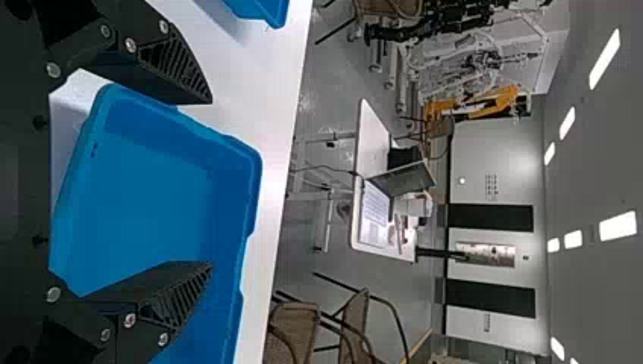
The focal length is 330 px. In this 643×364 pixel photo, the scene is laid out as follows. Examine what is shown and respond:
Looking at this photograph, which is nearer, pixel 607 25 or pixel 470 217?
pixel 607 25

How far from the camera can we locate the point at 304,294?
7.471 ft

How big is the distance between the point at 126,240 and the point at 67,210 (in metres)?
0.12

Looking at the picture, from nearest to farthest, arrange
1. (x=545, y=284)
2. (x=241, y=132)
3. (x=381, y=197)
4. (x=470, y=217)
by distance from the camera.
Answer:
(x=241, y=132) < (x=381, y=197) < (x=545, y=284) < (x=470, y=217)

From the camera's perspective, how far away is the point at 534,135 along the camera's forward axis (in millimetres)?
8947

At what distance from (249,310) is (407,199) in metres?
1.20

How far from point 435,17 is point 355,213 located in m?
2.68

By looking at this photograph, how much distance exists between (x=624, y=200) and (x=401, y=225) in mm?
4074

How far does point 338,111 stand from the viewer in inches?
111.37

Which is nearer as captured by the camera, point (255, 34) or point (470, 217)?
point (255, 34)

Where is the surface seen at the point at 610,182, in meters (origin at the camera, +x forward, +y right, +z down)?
(4.550, 3.955, 0.031)

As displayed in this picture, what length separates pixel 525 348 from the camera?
8.08 meters

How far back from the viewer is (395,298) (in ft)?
15.14

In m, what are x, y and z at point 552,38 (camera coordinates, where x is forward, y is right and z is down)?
(5.763, 3.993, -2.509)

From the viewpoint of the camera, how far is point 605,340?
4.64 metres

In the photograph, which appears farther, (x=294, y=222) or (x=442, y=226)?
(x=442, y=226)

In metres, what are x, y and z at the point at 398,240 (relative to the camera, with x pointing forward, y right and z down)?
(1.740, 0.377, 0.316)

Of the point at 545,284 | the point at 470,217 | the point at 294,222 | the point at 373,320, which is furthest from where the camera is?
the point at 470,217

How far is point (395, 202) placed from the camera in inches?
66.54

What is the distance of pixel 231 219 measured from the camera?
47.2cm

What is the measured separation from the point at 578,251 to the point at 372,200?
6417 millimetres

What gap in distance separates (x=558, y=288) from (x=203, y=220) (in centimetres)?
896.5

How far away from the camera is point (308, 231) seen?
92.23 inches
